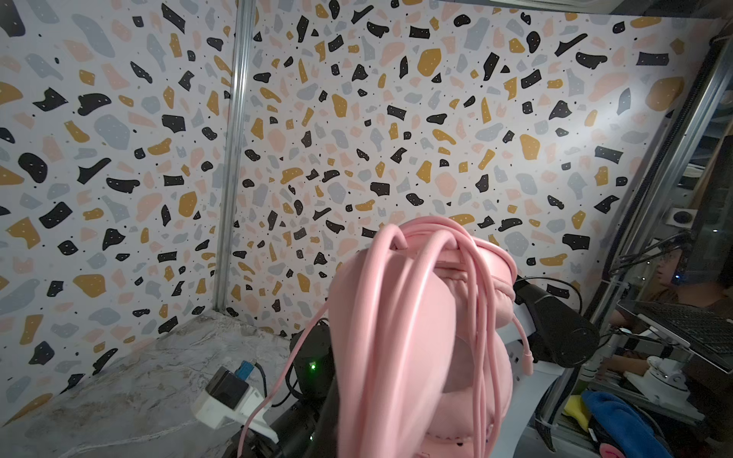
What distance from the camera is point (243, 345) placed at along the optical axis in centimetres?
72.0

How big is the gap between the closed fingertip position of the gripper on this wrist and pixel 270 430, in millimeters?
262

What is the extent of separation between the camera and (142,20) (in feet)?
1.61

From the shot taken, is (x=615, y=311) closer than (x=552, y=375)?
No

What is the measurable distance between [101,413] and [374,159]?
770mm

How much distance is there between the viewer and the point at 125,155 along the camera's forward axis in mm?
517

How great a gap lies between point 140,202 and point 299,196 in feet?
1.22

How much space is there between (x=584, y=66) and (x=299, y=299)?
3.052 ft

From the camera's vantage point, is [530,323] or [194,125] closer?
[530,323]

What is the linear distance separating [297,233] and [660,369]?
1.45 m

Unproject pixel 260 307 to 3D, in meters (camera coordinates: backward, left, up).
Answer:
(-0.866, 0.342, -0.211)

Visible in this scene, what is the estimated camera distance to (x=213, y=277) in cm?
84.1

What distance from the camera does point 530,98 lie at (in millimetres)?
621

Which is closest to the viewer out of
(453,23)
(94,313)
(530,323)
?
(530,323)

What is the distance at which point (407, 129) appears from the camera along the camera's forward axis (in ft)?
2.27

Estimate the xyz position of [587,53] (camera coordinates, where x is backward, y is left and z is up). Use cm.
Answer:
(-58.1, -51.2, 39.8)

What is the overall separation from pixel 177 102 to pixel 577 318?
83.5cm

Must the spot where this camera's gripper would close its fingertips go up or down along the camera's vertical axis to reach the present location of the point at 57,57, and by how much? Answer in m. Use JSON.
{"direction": "up", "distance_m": 0.319}

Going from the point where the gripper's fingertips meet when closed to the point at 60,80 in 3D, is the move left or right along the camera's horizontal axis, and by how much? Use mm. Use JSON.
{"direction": "left", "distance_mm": 476}

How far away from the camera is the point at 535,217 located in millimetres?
660

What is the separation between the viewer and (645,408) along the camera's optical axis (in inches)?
36.74

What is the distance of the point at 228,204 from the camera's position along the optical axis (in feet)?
2.61

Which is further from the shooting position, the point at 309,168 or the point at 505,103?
the point at 309,168

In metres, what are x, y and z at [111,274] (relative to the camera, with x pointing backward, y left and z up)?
(-0.547, 0.533, -0.067)

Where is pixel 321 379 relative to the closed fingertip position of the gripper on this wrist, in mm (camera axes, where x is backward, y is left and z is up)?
(-210, 47, -103)

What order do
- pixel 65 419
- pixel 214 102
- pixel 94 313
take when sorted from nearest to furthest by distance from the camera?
pixel 65 419 → pixel 94 313 → pixel 214 102

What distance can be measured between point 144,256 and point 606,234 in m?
1.12
